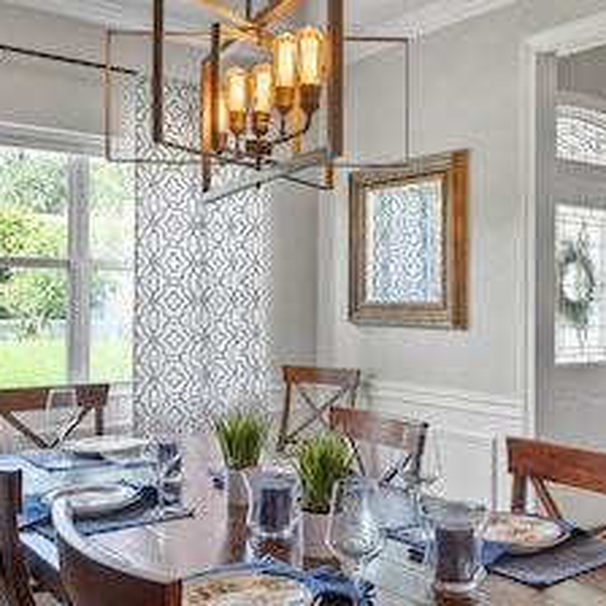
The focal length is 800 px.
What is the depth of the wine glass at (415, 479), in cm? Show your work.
Edges: (425, 422), (397, 536)
Actual size ≈ 27.4 cm
Size in pixels = √((425 - 397)² + (536 - 422)²) = 117 px
Distance from the camera = focal length · actual size / size in pixels = 800 · 27.4 / 117 = 187.4 cm
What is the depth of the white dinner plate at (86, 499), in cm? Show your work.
Edges: (44, 501), (140, 493)
Actual size ≈ 26.2 cm
Size in pixels = √((140 - 44)² + (501 - 493)²) = 96 px
Distance from the camera = focal length · actual size / size in pixels = 800 · 26.2 / 96 = 218.3 cm
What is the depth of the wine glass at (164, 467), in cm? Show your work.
Edges: (165, 425), (168, 508)
Actual size ≈ 22.9 cm
Size in pixels = √((168 - 165)² + (508 - 425)²) = 83 px
Distance from the camera = focal length · actual size / size in pixels = 800 · 22.9 / 83 = 220.7 cm
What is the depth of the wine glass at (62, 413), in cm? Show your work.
Edges: (57, 388), (58, 445)
Actual size ≈ 20.0 cm
Size in pixels = √((58 - 57)² + (445 - 388)²) = 57 px
Distance from the camera = focal length · actual size / size in pixels = 800 · 20.0 / 57 = 280.7 cm
